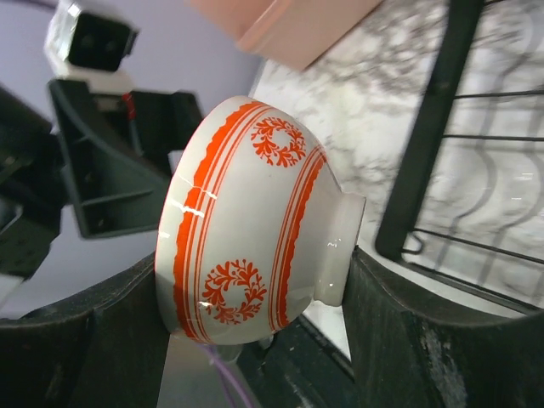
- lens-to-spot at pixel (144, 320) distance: 4.1 in.
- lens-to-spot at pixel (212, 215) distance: 4.0 in.
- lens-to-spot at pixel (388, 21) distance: 16.5 in.
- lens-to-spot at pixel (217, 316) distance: 4.3 in.
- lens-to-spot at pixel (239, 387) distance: 18.9 in.
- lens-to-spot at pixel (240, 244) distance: 4.1 in.
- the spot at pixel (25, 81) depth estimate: 20.4 in.
